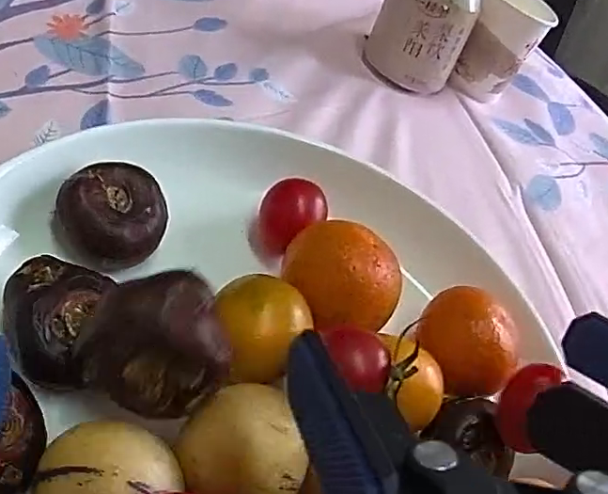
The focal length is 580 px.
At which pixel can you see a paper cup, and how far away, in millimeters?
[504,46], 387 millimeters

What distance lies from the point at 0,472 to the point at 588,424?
0.486 ft

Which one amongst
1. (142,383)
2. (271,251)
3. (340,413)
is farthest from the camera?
(271,251)

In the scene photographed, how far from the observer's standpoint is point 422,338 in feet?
0.703

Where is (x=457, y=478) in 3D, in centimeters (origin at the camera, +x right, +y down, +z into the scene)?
(2.4, 3.4, 8.0)

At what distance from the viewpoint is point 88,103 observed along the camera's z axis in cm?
27.7

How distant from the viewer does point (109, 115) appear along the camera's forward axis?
0.905 ft

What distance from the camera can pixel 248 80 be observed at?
335 mm

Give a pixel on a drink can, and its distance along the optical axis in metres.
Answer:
(424, 32), 0.364 metres

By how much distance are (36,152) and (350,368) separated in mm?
136

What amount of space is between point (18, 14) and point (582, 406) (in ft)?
1.155

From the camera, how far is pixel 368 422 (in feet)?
0.305

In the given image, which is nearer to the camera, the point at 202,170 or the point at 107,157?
the point at 107,157

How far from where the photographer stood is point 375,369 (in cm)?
16.5

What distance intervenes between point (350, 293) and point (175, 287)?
2.64 inches

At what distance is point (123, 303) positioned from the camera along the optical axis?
0.154 m

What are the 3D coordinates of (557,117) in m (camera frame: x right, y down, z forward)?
(0.218, -0.100, 0.444)

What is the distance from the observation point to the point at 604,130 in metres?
0.453

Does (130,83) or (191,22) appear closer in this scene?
(130,83)

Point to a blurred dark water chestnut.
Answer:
(161, 357)
